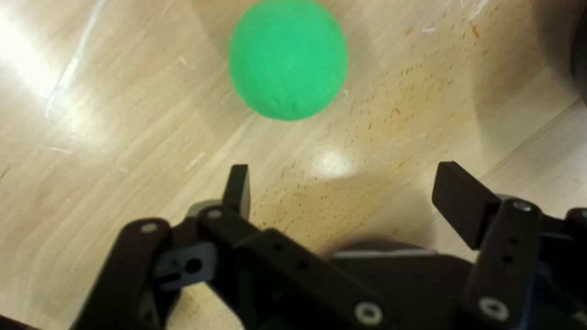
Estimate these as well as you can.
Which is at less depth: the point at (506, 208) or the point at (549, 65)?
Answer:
It's the point at (506, 208).
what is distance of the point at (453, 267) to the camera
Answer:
It's 9.0 cm away.
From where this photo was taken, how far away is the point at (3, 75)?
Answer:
18.0 cm, roughly.
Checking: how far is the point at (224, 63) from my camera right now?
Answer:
19.5 cm, roughly.
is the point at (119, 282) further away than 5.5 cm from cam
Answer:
yes
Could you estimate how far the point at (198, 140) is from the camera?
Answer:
About 21.4 cm.
